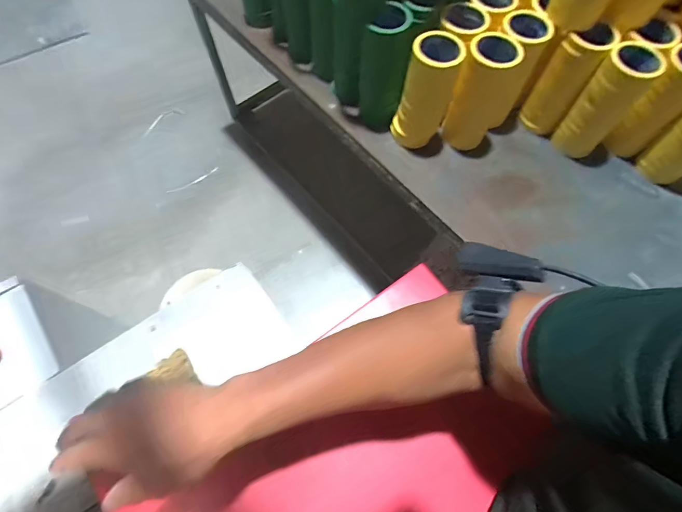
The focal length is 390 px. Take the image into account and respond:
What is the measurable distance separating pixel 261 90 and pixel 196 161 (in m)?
0.44

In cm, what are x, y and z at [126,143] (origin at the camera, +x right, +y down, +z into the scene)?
(-101.7, -53.3, 182.9)

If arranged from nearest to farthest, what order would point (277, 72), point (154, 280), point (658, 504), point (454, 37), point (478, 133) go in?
1. point (658, 504)
2. point (454, 37)
3. point (478, 133)
4. point (277, 72)
5. point (154, 280)

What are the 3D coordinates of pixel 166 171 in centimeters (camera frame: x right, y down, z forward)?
(-78.3, -38.0, 173.0)

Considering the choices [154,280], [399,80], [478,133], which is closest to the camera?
[399,80]

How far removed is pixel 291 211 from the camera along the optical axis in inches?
62.50

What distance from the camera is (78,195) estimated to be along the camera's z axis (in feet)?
5.64

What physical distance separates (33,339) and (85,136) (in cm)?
164.9

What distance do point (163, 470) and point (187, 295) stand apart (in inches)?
14.80

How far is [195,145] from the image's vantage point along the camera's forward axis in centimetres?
179.6

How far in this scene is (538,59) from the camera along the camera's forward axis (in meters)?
0.80

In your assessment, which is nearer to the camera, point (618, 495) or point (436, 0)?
point (618, 495)

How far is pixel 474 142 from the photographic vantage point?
3.035ft

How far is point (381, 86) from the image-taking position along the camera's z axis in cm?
82.5

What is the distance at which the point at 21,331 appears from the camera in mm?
642

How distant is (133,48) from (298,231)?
136.9 centimetres

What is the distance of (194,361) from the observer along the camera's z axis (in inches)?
23.88

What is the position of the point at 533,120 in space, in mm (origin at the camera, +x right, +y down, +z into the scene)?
(455, -320, 912)

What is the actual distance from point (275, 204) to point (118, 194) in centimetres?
71.1

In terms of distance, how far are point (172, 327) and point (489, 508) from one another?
0.50 meters

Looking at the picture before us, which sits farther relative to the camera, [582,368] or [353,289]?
[353,289]

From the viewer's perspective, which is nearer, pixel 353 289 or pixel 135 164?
pixel 353 289

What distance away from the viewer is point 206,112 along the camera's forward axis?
6.050 feet
